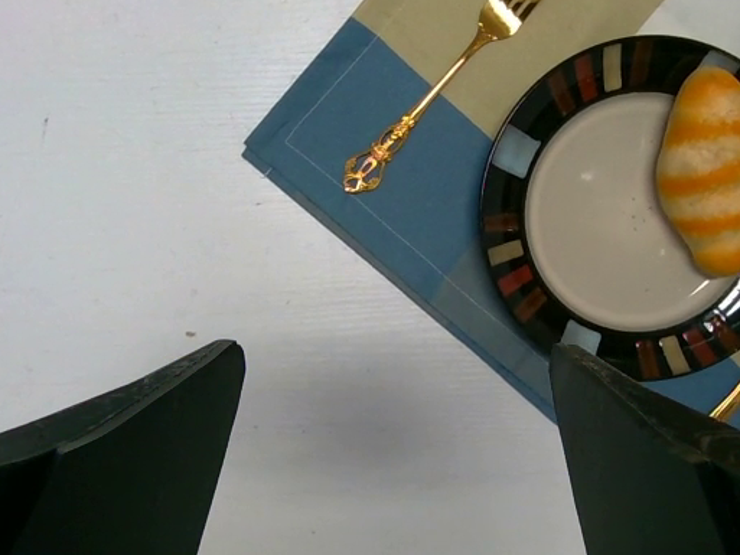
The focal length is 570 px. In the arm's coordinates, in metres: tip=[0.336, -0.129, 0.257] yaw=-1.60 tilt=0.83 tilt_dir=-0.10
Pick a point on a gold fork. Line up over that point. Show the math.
Gold fork: pixel (509, 5)
Going straight down, the gripper lands at: (384, 296)
Gap right in the picture ≈ 0.082 m
Gap up in the picture ≈ 0.191 m
Picture right, in the arm's axes = (cos(yaw), sin(yaw)) = (cos(-1.60), sin(-1.60)) = (-0.029, -1.000)
Picture up, in the arm's axes = (-sin(yaw), cos(yaw)) = (1.000, -0.029)
Move = gap right · picture right + gap up · picture up = 0.082 · (-0.029, -1.000) + 0.191 · (1.000, -0.029) = (0.189, -0.088) m
New position = tip + move = (0.336, -0.129) + (0.189, -0.088) = (0.525, -0.217) m
Distance to move = √(0.189² + (-0.088)²) = 0.208 m
Already lined up (within 0.02 m)? 0.208 ≥ 0.02, so no
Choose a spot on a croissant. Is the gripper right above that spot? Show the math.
Croissant: pixel (706, 165)
Going straight down, the gripper lands at: (384, 296)
Gap right in the picture ≈ 0.195 m
Gap up in the picture ≈ 0.083 m
Picture right, in the arm's axes = (cos(yaw), sin(yaw)) = (cos(-1.60), sin(-1.60)) = (-0.029, -1.000)
Picture up, in the arm's axes = (-sin(yaw), cos(yaw)) = (1.000, -0.029)
Move = gap right · picture right + gap up · picture up = 0.195 · (-0.029, -1.000) + 0.083 · (1.000, -0.029) = (0.077, -0.197) m
New position = tip + move = (0.336, -0.129) + (0.077, -0.197) = (0.413, -0.326) m
Distance to move = √(0.077² + (-0.197)²) = 0.212 m
Lined up (within 0.02 m)? 0.212 ≥ 0.02, so no
